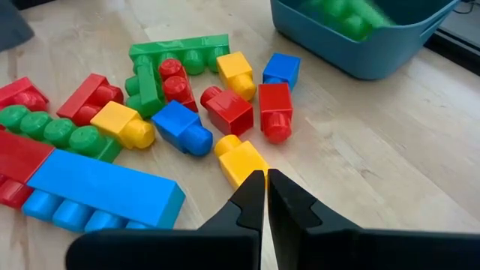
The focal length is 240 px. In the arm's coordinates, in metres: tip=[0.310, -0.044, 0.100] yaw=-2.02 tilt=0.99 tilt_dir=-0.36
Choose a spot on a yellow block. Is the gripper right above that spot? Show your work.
Yellow block: pixel (240, 159)
Going straight down, the gripper lands at: (272, 237)
Gap right in the image ≈ -0.022 m
Gap up in the image ≈ 0.056 m
Image right, in the arm's axes = (cos(yaw), sin(yaw)) = (cos(-2.02), sin(-2.02)) = (-0.434, -0.901)
Image up, in the arm's axes = (-sin(yaw), cos(yaw)) = (0.901, -0.434)
Move = gap right · image right + gap up · image up = -0.022 · (-0.434, -0.901) + 0.056 · (0.901, -0.434) = (0.060, -0.004) m
Goal = tip + move = (0.310, -0.044) + (0.060, -0.004) = (0.370, -0.048) m
Length of the move = √(0.060² + (-0.004)²) = 0.060 m
Lined up (within 0.02 m)? 0.060 ≥ 0.02, so no
